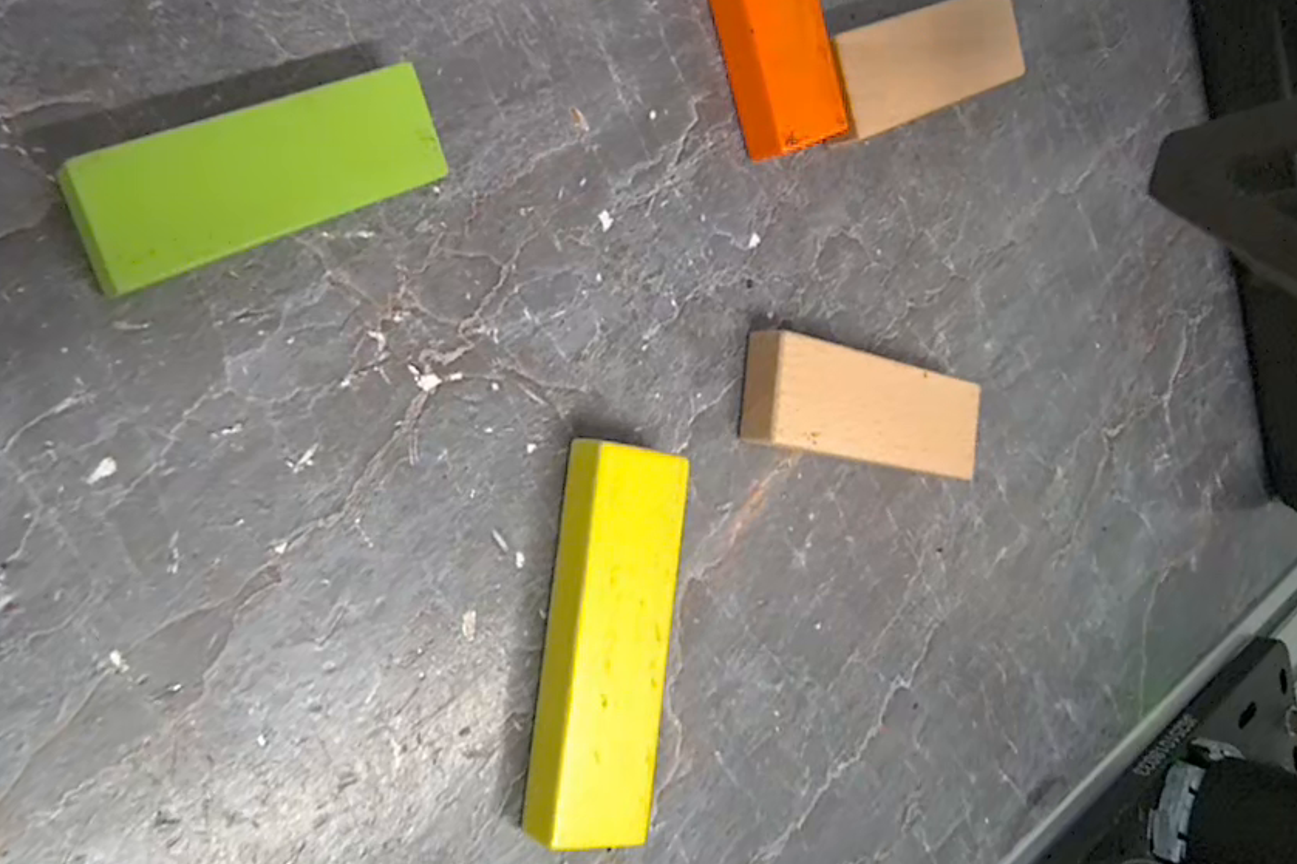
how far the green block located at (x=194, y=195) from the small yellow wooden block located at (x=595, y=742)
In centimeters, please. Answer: Estimated: 14.6 centimeters.
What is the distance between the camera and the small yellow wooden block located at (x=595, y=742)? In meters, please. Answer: 0.245 meters.
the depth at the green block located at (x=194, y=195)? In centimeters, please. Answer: Roughly 19.9 centimeters from the viewpoint.
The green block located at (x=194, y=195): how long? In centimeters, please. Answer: 7.4 centimeters or so.
